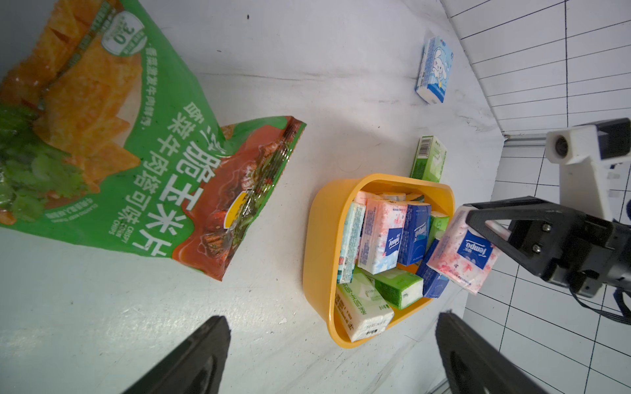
Question: how far do my fingers have to go to hit the snack bag at column 126, row 173, each way
Answer: Shift 0.098 m left, 0.049 m up and 0.040 m forward.

Question: After going 0.29 m forward, am I still short of the shallow yellow plastic tub at column 334, row 197? True or false?
Answer: False.

Question: How far is the shallow yellow plastic tub at column 334, row 197 laterally from where the fingertips are?
Answer: About 0.007 m right.

